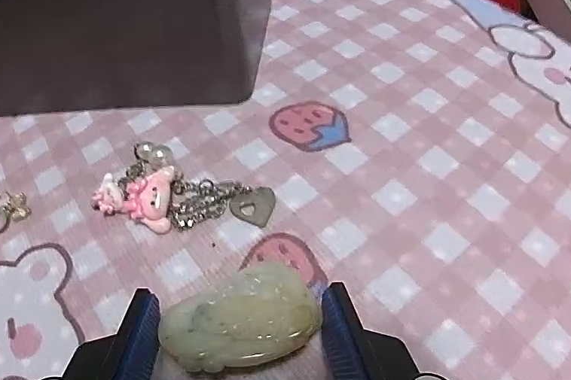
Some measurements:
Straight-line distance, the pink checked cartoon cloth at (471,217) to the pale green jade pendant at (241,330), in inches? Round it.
3 in.

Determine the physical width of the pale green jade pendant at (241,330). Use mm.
26 mm.

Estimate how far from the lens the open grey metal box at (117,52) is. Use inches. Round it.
7 in.

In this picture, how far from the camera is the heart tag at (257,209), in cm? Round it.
16 cm.

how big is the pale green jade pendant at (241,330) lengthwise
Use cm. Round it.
4 cm.

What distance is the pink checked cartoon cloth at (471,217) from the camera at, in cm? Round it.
14 cm.

